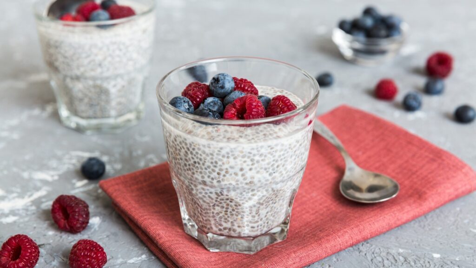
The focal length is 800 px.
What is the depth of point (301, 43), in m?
0.69
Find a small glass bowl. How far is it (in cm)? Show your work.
Pixel: (368, 47)
Endpoints: (338, 47), (402, 44)
Apparent size = sqrt((402 - 338)^2 + (47 - 44)^2) = 64 px
Real size: about 5.3 cm
Distance = focal length * real size / apparent size = 800 * 5.3 / 64 = 66.2 cm
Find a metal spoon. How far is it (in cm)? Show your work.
Pixel: (360, 176)
Endpoints: (314, 121), (383, 200)
Apparent size = sqrt((383 - 314)^2 + (200 - 121)^2) = 105 px
Real size: about 6.2 cm
Distance = focal length * real size / apparent size = 800 * 6.2 / 105 = 47.2 cm
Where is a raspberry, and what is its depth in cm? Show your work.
Pixel: (244, 109)
Endpoints: (223, 111), (263, 107)
Apparent size = sqrt((263 - 223)^2 + (111 - 107)^2) = 40 px
Real size: about 2.1 cm
Distance = focal length * real size / apparent size = 800 * 2.1 / 40 = 42.0 cm
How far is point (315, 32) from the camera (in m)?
0.73
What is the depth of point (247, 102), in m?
0.41
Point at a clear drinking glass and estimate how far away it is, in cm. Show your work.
Pixel: (238, 157)
Endpoints: (228, 250), (249, 58)
Apparent size = sqrt((249 - 228)^2 + (250 - 58)^2) = 193 px
Real size: about 10.1 cm
Distance = focal length * real size / apparent size = 800 * 10.1 / 193 = 41.9 cm
